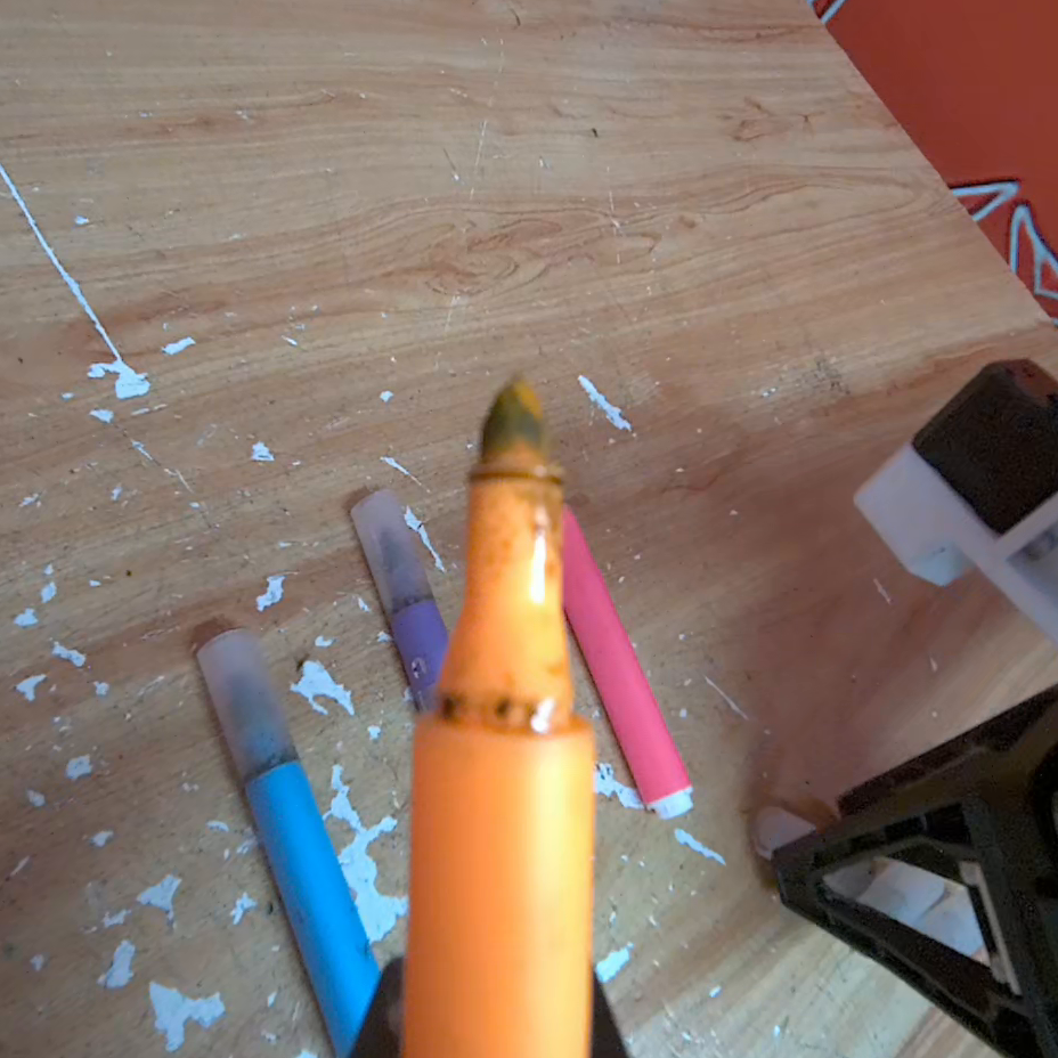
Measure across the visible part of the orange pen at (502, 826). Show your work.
Physical size ~ 1.4 cm
Endpoints: (411, 824), (593, 829)
Size in the image = sqrt((593 - 411)**2 + (829 - 824)**2) = 182 px
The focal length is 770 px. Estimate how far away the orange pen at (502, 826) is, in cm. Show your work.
Depth = focal length * physical size / size in the image = 770 * 1.4 / 182 = 5.9 cm
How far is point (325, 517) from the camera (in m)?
0.240
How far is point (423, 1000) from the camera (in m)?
0.059
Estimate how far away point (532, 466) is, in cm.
6.1
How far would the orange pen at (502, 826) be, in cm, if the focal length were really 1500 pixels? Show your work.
Depth = focal length * physical size / size in the image = 1500 * 1.4 / 182 = 11.5 cm
